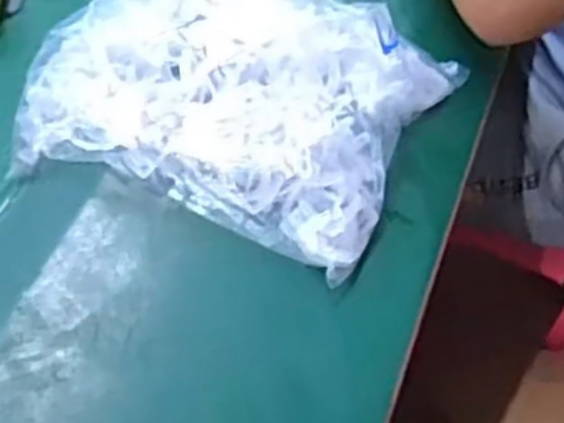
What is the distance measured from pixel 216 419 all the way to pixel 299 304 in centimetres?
10.0

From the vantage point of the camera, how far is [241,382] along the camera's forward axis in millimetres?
555

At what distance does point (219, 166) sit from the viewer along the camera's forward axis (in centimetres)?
61.1

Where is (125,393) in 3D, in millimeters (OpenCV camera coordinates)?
(-100, 116, 529)

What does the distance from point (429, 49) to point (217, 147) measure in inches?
9.34

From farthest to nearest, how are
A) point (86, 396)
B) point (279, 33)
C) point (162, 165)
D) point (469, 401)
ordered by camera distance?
1. point (469, 401)
2. point (279, 33)
3. point (162, 165)
4. point (86, 396)

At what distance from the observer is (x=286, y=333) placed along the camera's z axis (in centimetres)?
57.6

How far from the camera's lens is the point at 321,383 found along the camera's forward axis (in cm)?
56.0

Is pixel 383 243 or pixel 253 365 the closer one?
pixel 253 365

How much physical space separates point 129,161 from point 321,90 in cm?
16.0

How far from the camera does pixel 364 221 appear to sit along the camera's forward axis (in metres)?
0.617

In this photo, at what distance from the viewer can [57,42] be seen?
0.671 m

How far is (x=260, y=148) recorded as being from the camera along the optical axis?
0.623 metres

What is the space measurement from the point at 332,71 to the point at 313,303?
0.645 feet

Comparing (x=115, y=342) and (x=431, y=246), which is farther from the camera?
(x=431, y=246)

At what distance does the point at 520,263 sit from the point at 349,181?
43.2cm

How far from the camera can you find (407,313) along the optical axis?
583mm

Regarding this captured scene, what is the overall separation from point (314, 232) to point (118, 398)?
0.591 feet

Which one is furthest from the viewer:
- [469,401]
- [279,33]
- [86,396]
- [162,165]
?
[469,401]

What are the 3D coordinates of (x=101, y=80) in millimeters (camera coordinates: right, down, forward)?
(-139, -100, 642)

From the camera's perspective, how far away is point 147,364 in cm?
54.7

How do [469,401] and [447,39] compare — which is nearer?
[447,39]

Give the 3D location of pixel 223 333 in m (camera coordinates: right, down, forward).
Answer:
(-0.040, 0.083, 0.570)
